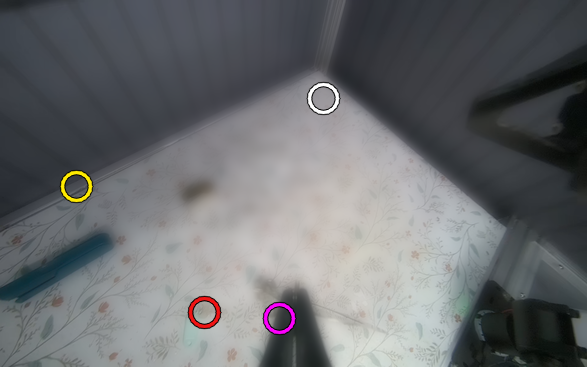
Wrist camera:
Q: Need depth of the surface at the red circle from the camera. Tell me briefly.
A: Roughly 36.9 centimetres from the viewpoint.
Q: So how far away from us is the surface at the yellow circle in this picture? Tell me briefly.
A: Approximately 43.9 centimetres.
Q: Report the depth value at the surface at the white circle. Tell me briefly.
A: Around 67.2 centimetres.
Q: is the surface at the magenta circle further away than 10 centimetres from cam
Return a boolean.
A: False
